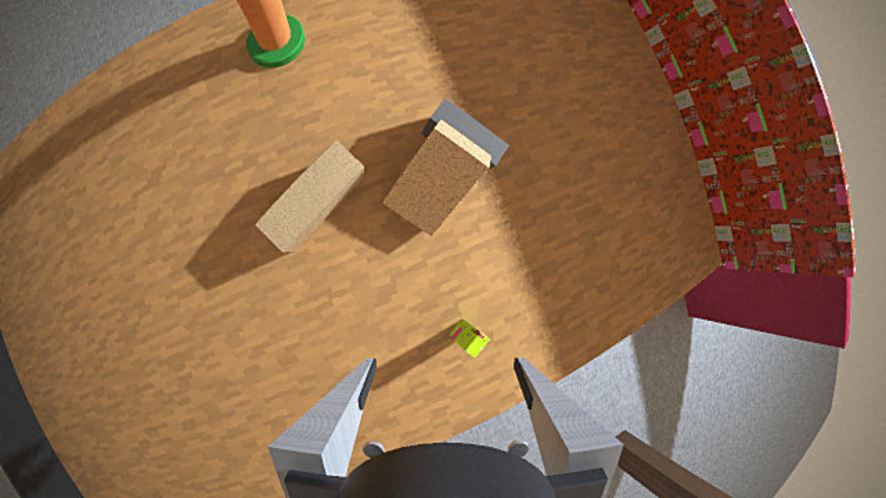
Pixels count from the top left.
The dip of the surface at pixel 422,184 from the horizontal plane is 38°.
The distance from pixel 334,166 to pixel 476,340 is 27.1 cm.
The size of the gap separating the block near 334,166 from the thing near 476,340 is 23.9 cm.
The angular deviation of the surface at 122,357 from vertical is 90°.
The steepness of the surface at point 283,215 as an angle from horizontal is 0°.
